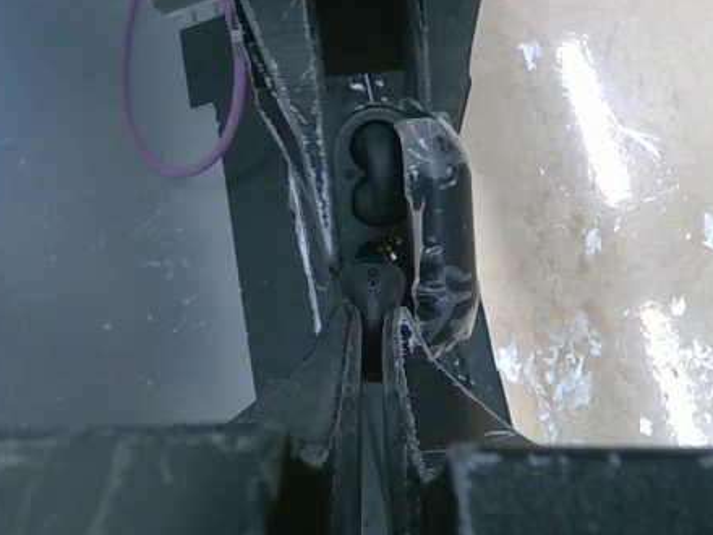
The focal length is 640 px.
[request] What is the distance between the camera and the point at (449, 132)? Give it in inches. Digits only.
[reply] 6.3
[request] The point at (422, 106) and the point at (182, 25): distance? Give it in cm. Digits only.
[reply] 36.2
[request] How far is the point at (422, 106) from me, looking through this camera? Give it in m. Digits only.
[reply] 0.168
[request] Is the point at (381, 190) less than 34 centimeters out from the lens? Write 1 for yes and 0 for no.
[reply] 1
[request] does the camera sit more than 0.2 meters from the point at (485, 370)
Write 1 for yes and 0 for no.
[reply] 1
